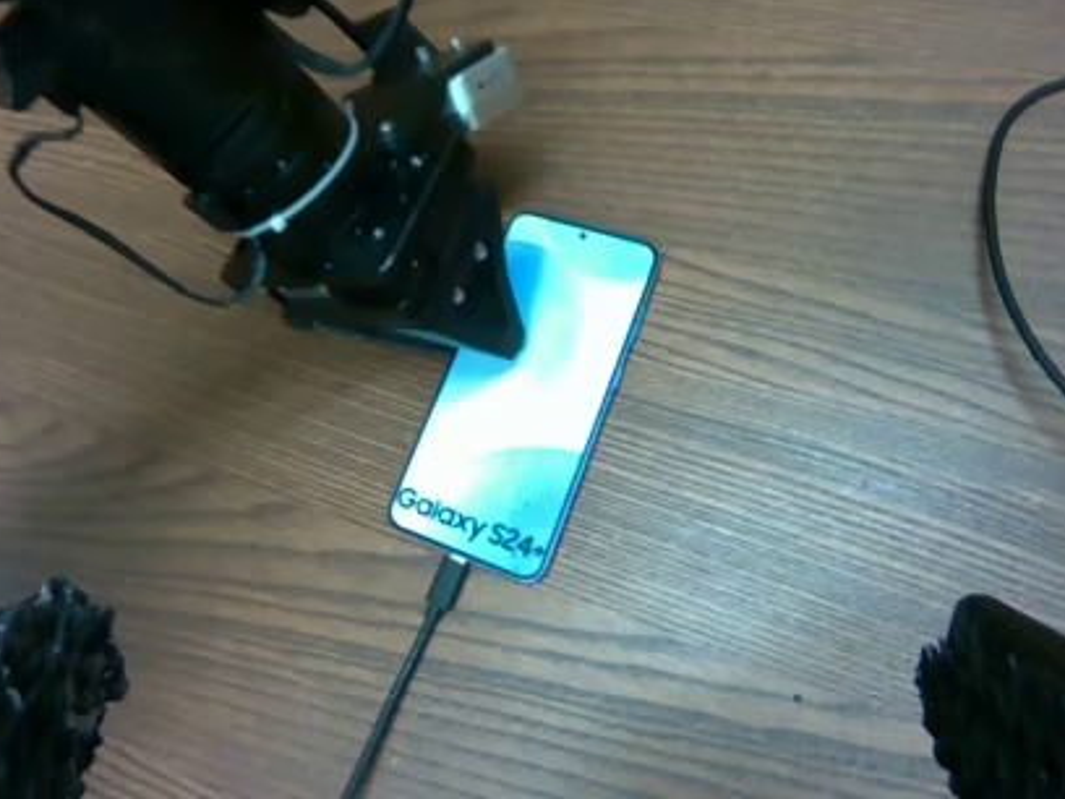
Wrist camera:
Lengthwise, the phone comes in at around 15.6 cm.
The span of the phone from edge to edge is 7.5 cm.
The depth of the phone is 36.7 cm.
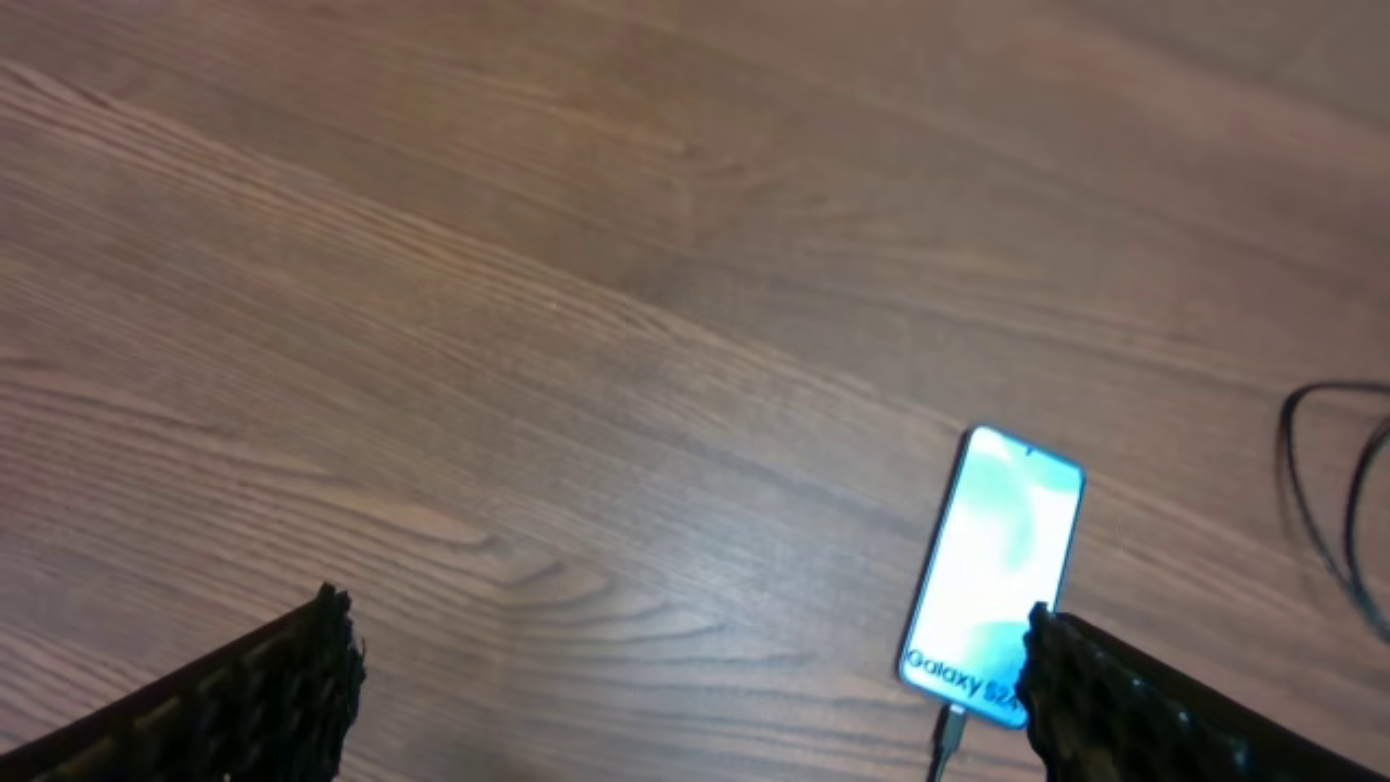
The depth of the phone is 40.6 cm.
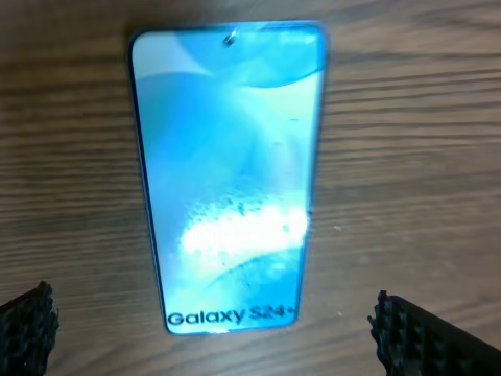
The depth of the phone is 12.7 cm.
